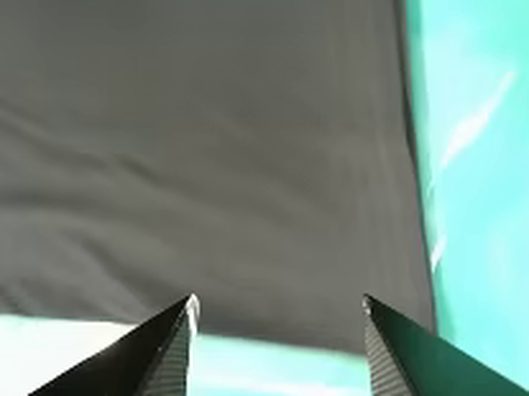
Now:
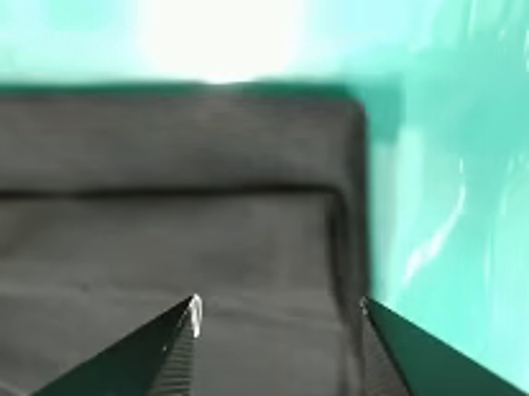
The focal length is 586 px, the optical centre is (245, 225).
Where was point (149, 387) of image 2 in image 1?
on the gripper
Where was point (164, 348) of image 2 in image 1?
on the gripper
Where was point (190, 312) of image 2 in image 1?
on the gripper
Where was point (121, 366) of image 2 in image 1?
on the gripper
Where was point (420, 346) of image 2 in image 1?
on the gripper
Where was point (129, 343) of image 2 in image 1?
on the gripper
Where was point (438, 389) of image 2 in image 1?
on the gripper
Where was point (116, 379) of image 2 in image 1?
on the gripper
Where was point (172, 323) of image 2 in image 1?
on the gripper
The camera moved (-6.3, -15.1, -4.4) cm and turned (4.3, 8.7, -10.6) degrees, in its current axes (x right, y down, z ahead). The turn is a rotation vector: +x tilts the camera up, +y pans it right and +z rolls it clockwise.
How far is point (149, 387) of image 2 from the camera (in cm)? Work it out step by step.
In image 1: it moves with the camera, so can't triangulate
Depth by eye ≈ 12.2 cm
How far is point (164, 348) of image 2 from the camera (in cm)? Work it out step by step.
In image 1: it moves with the camera, so can't triangulate
Depth by eye ≈ 13.2 cm
